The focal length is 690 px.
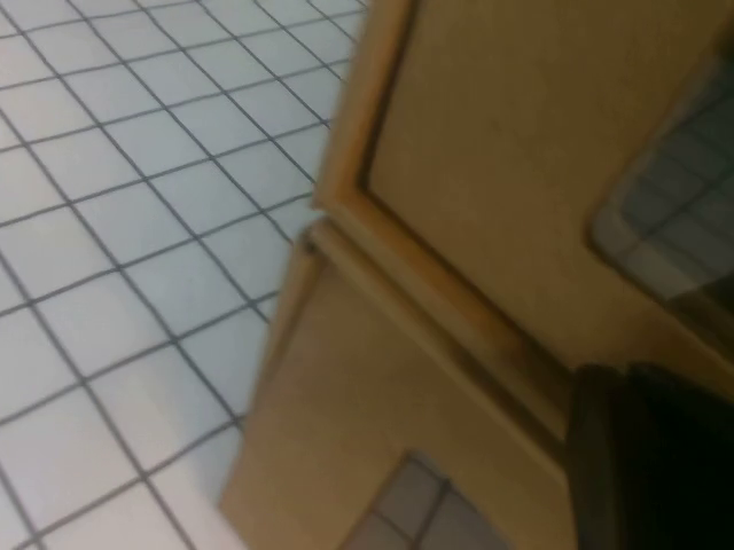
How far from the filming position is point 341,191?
5.70 inches

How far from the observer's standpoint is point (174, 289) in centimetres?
33.9

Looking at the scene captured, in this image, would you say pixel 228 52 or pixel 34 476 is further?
pixel 228 52

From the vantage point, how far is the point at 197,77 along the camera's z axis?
462 millimetres

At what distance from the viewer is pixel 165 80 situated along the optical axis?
0.45m

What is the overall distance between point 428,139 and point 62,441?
21.5 centimetres

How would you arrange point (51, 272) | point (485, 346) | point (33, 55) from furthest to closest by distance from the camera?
1. point (33, 55)
2. point (51, 272)
3. point (485, 346)

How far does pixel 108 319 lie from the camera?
0.32 m

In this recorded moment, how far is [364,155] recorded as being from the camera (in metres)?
0.14

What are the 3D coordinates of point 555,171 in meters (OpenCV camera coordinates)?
(0.032, -0.018, 0.114)

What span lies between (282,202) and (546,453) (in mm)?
286

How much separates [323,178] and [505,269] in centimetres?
4.5

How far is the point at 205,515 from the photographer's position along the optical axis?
268 millimetres

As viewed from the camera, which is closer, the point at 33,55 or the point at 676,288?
the point at 676,288

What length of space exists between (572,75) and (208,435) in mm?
229

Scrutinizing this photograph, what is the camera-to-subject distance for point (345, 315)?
0.16 metres

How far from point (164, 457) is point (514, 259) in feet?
0.66

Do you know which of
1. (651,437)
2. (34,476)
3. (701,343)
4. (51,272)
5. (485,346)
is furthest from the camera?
(51,272)

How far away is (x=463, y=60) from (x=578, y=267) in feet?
0.13

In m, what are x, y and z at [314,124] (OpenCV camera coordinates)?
(-0.028, -0.104, 0.455)

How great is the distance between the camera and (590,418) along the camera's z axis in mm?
103

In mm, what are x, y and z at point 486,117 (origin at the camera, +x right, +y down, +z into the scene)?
(22, -28, 119)

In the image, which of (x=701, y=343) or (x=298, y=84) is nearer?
(x=701, y=343)
